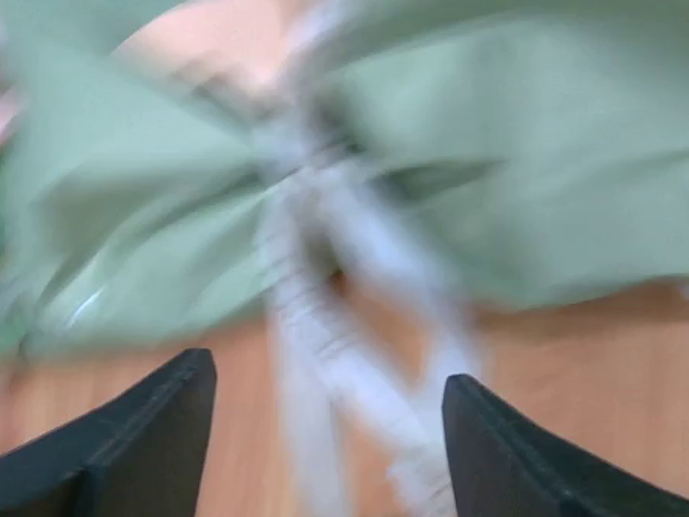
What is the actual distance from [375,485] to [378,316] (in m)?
0.073

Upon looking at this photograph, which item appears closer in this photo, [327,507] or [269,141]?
[269,141]

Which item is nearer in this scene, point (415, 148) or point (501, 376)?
point (415, 148)

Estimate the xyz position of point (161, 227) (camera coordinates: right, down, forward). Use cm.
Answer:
(-7.6, -1.2, 27.3)

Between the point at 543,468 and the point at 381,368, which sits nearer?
the point at 543,468

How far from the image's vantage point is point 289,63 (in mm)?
264

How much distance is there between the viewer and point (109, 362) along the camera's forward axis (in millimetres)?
399

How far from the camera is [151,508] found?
4.56 inches

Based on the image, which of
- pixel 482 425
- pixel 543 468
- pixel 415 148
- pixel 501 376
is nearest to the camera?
pixel 543 468

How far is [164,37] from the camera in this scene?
0.286 meters

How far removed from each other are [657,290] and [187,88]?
19.9cm

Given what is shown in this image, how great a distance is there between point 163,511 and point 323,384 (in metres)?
0.177

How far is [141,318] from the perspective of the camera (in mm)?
301

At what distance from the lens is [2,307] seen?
0.381 meters

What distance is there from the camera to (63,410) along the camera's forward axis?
422 millimetres

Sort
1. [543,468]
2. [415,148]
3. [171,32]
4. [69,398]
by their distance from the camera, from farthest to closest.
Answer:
[69,398] > [171,32] > [415,148] > [543,468]

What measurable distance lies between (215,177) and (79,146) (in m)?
0.066

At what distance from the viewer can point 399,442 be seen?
0.272 metres

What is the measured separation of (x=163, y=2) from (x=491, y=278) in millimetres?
212

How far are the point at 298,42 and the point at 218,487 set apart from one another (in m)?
0.220

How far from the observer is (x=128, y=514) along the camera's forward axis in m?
0.103

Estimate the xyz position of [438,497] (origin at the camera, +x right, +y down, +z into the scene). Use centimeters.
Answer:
(3.8, 9.7, 26.4)

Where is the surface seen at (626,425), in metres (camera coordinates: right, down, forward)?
(0.097, 0.058, 0.228)
